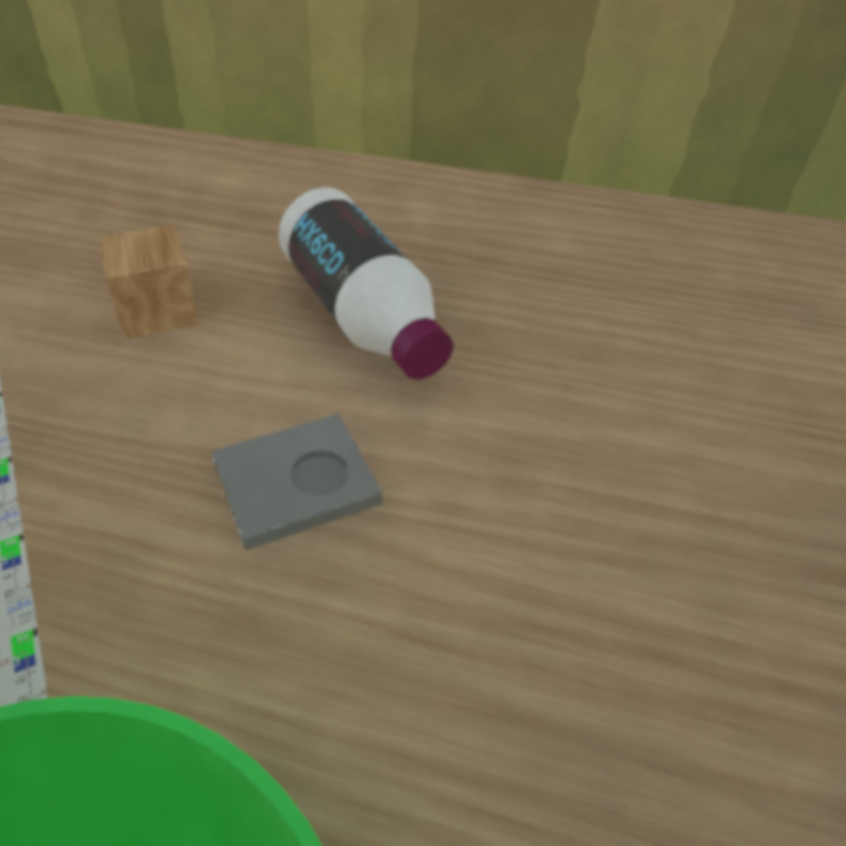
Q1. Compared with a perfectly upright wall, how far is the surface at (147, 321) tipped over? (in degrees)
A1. 0

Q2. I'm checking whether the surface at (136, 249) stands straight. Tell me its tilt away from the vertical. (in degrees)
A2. 90

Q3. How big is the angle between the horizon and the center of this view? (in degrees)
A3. 46

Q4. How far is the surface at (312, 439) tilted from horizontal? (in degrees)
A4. 0

